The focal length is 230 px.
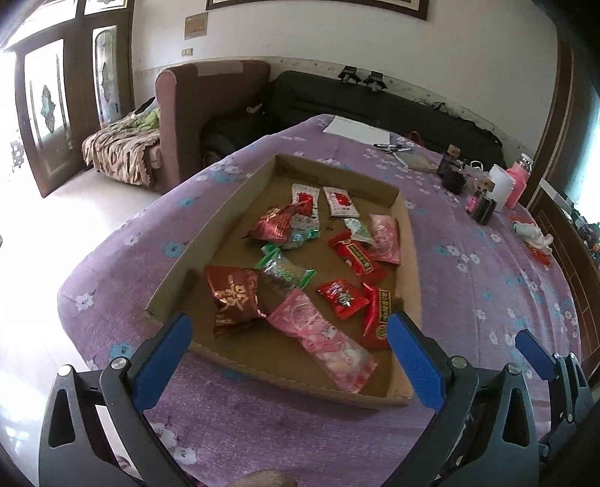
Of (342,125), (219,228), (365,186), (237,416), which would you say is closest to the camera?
(237,416)

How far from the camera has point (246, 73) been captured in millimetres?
1274

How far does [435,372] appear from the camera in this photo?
6.0 centimetres

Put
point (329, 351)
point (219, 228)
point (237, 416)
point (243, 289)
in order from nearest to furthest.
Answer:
point (237, 416), point (329, 351), point (243, 289), point (219, 228)

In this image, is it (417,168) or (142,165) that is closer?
(417,168)

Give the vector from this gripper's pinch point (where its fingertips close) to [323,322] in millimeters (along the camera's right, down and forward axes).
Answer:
(27, 25, 42)

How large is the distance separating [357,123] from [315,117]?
13.8 centimetres

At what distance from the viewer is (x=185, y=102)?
3.295 feet

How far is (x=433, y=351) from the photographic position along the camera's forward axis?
0.230 feet

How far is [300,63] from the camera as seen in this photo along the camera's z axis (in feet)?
4.64

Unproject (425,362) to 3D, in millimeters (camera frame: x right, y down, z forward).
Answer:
(51, 43, 68)

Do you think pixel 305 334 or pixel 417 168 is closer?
pixel 305 334

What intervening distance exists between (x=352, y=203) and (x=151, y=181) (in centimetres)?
157.4

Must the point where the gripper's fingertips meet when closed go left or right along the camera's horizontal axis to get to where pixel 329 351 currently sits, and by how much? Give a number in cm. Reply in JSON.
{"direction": "right", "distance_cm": 3.0}

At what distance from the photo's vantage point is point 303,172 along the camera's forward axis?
0.35m

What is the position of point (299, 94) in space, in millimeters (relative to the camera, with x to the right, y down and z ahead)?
(74, -1076, 1389)

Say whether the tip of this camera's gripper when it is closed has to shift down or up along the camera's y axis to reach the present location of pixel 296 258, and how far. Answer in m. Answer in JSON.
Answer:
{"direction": "up", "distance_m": 0.022}

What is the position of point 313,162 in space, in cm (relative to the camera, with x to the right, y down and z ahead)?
(3.7, -13.0, 33.9)

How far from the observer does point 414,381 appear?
0.232 feet

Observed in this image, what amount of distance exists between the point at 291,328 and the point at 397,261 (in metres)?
0.15

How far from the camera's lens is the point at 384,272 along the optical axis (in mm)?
231

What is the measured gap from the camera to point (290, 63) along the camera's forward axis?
4.724ft

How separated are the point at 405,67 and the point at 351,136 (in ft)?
4.33

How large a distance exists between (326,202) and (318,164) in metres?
0.07

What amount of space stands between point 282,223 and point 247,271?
0.214 ft

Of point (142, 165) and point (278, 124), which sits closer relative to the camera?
point (142, 165)

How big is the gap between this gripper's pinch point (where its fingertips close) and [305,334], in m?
0.05
